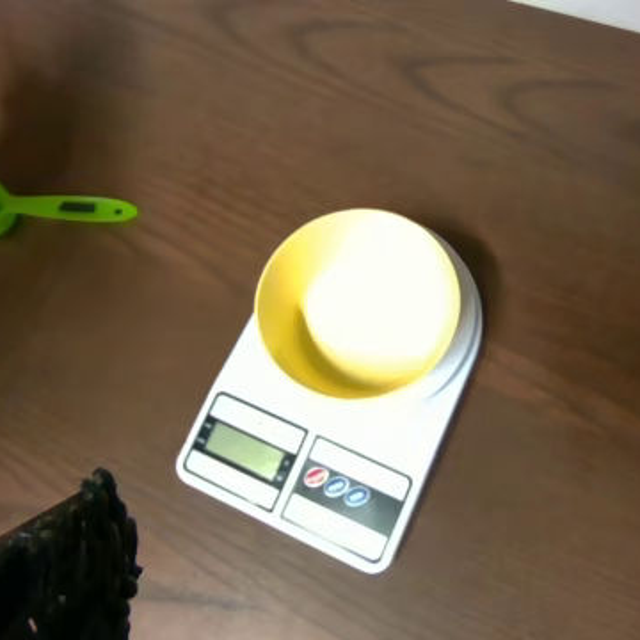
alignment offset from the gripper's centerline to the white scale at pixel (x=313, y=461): left by 5.7 cm, then down by 16.2 cm
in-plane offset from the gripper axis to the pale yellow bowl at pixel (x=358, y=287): left by 3.0 cm, then down by 6.7 cm
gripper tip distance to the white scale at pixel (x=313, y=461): 27.9 cm
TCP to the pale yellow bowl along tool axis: 27.9 cm
